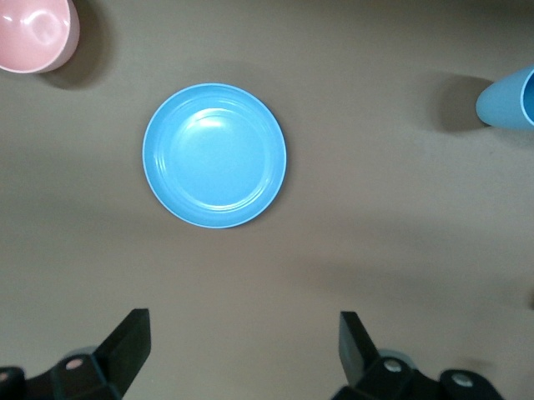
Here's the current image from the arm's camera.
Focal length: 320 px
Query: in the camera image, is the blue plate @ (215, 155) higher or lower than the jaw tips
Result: higher
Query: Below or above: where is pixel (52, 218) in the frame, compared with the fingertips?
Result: above
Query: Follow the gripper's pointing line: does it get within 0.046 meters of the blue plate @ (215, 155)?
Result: no
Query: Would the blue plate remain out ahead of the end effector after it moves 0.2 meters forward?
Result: yes
